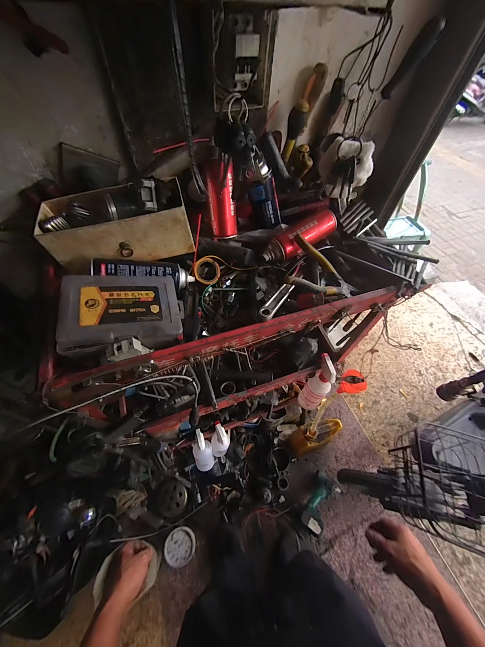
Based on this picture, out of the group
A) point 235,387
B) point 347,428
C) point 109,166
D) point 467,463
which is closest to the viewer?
point 109,166

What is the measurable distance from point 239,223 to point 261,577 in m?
1.32

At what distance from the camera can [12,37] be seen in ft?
1.03

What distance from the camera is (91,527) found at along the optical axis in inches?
34.73

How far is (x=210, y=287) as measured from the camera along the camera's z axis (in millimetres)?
492

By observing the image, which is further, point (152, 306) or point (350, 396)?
point (350, 396)

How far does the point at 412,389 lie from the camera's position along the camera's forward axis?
4.737 feet

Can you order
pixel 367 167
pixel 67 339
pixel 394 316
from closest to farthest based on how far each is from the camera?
pixel 67 339
pixel 367 167
pixel 394 316

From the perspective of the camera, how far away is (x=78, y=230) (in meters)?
0.38

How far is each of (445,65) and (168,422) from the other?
967 millimetres

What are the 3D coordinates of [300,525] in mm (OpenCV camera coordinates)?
(256, 895, 1063)

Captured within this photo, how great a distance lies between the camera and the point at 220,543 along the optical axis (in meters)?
1.02

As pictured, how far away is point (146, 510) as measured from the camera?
3.424ft

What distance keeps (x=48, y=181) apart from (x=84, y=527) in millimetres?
1111

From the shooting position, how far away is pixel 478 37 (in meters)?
0.42

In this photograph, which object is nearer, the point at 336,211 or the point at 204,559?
the point at 336,211

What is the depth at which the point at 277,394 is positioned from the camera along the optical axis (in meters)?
0.96

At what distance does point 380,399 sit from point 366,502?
535 mm

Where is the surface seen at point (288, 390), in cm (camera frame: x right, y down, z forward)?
(18.7, 27.7, 98.2)

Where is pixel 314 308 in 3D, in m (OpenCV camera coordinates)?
(0.133, -0.028, 0.440)

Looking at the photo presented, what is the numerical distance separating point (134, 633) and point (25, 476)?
69.2 cm

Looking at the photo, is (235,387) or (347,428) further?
(347,428)

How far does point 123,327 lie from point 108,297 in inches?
2.30
